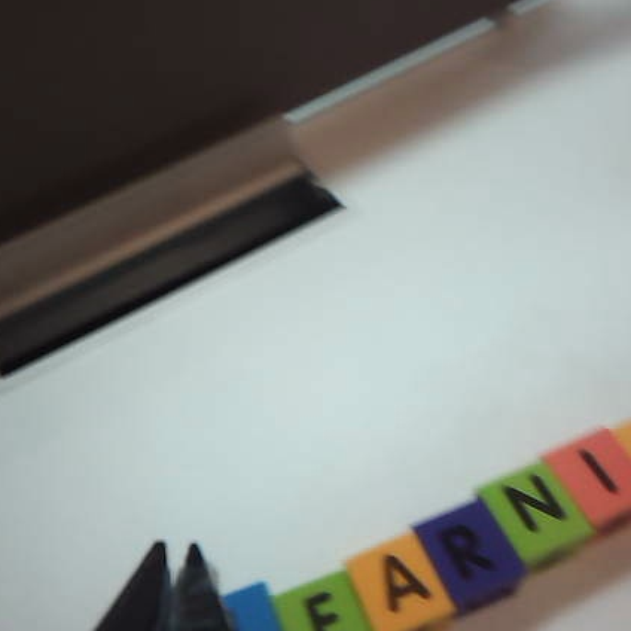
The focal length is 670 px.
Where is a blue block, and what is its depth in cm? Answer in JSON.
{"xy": [481, 569], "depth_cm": 40.9}
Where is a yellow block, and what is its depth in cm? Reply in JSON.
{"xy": [401, 591], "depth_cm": 40.8}
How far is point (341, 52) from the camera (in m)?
0.702
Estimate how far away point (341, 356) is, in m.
0.574
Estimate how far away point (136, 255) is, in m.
0.681
